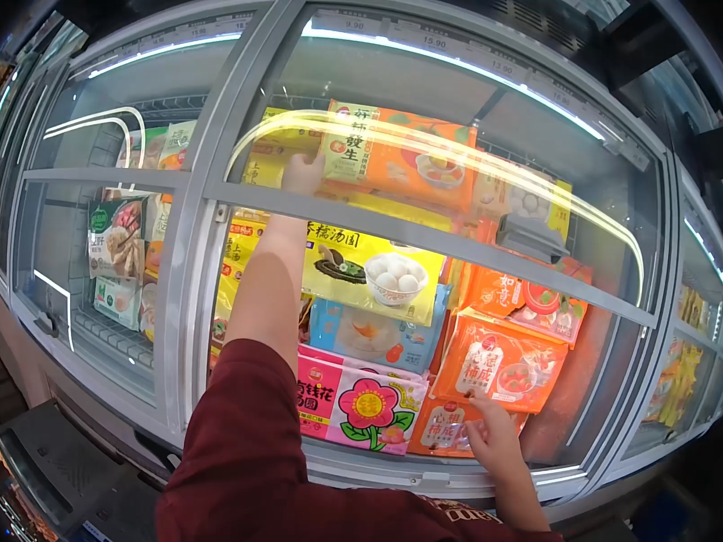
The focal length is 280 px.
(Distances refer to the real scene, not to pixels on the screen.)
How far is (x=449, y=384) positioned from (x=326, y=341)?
0.788ft

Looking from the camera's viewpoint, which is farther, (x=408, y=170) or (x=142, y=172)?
(x=408, y=170)

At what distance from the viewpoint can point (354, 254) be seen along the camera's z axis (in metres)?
0.48

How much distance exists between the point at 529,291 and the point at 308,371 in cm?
42.4

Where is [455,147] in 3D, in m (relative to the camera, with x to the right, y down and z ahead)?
(0.166, -0.219, 0.441)

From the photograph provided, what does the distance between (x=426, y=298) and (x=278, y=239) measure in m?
0.27

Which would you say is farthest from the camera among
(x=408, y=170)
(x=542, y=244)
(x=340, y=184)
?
(x=340, y=184)

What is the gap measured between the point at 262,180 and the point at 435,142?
0.36m

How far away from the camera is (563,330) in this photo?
41.2 centimetres

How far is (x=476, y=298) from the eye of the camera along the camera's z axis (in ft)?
1.44

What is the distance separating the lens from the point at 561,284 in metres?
0.26

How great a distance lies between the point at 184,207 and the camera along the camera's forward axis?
253mm

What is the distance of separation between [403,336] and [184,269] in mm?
387

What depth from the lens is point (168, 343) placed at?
0.855 feet

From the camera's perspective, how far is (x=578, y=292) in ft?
0.83

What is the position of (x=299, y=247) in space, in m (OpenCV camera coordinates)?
(-0.072, -0.028, 0.322)

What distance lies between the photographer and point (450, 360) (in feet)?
1.50

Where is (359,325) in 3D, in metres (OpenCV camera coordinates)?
(-0.004, 0.099, 0.509)

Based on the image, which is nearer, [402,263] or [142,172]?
[142,172]

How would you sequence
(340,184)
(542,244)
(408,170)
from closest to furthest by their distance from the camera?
(542,244), (408,170), (340,184)

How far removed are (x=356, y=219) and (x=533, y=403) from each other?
1.668 ft

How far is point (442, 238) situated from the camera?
0.26 metres

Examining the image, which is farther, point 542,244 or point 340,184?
point 340,184
